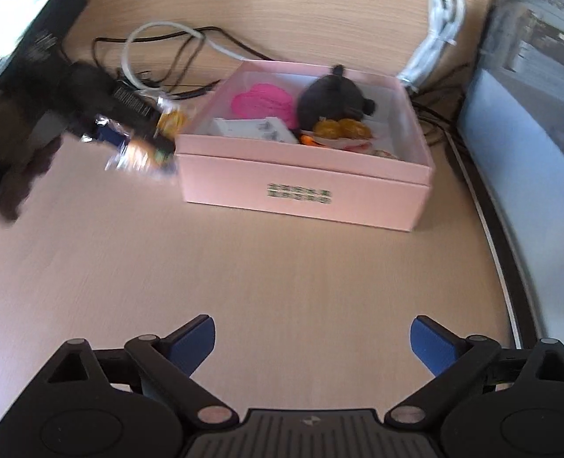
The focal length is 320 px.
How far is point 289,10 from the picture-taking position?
0.353m

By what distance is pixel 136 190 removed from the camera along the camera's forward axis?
284mm

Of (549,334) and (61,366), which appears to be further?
(549,334)

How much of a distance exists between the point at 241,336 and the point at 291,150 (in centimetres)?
12.8

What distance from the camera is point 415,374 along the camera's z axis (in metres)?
0.179

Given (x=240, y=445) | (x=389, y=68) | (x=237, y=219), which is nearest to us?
(x=240, y=445)

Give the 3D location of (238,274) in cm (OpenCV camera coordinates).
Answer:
(-3.0, 3.2, 22.8)

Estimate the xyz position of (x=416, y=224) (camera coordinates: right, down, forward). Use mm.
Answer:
(117, -4, 269)

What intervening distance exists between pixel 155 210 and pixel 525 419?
278 mm

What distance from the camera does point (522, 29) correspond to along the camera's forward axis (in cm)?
23.7

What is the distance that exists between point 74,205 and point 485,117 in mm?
413

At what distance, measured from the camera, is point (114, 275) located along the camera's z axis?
0.220m

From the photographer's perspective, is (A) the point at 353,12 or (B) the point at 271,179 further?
(A) the point at 353,12

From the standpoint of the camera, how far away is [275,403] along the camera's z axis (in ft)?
0.548

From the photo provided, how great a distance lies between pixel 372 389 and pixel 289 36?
40.6 cm

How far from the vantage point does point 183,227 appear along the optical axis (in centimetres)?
25.6

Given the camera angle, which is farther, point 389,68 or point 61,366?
point 389,68

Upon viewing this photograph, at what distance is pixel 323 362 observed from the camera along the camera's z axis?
185mm

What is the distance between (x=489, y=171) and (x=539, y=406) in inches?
10.86

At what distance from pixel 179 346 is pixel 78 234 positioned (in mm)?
209

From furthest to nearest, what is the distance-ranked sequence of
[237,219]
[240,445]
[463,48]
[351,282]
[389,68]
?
[389,68]
[463,48]
[237,219]
[351,282]
[240,445]

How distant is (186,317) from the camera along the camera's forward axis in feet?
0.664

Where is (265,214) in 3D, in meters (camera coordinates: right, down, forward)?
(-0.014, -0.012, 0.269)
